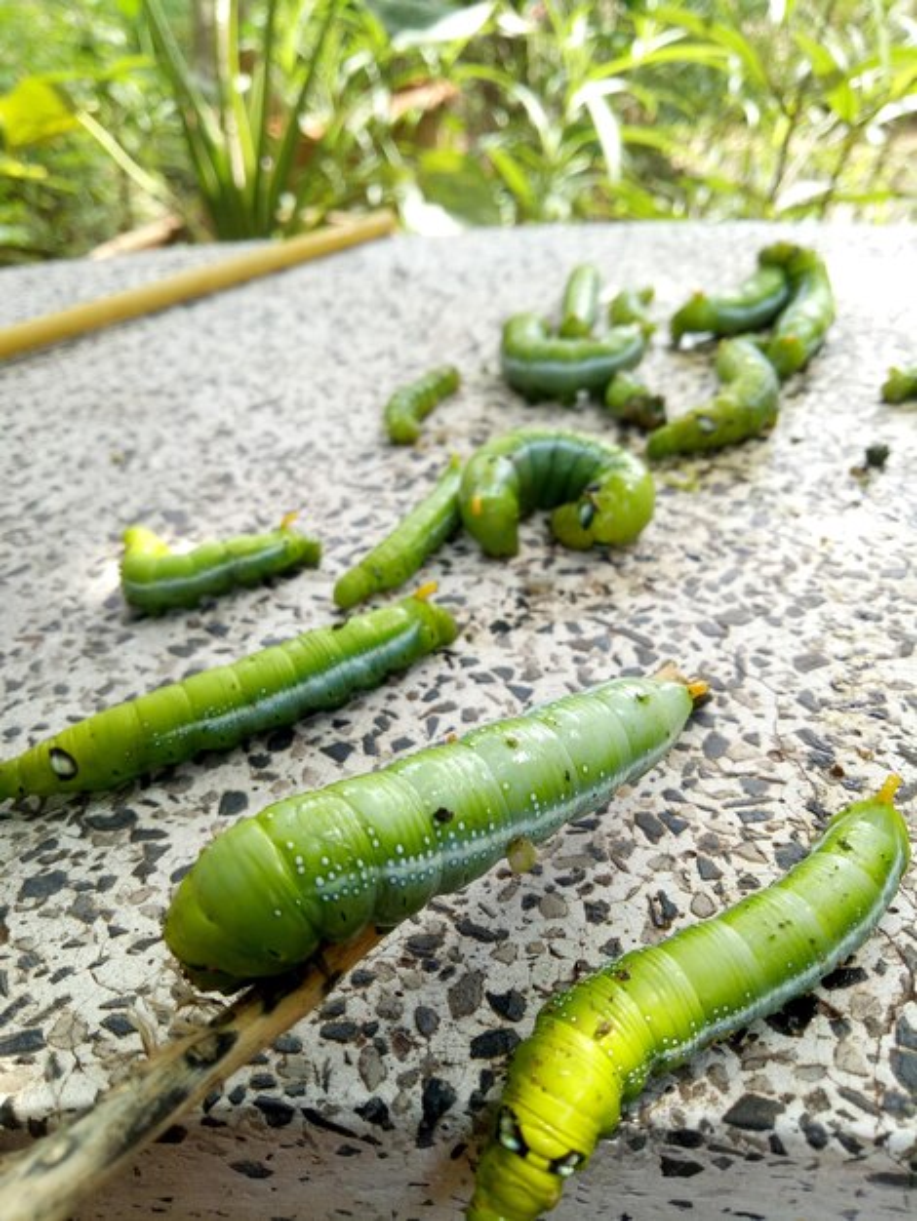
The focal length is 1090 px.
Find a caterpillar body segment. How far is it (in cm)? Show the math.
Position in the image: (408, 829)
Edges: (170, 943), (689, 697)
Apparent span = √((689 − 170)² + (943 − 697)²) = 574 px
Actual span ≈ 6.5 cm
Distance from the camera = focal length × actual span ÷ apparent span = 1090 × 6.5 ÷ 574 = 12.3 cm
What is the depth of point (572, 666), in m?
0.170
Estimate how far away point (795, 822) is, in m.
0.147
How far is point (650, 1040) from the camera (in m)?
0.121
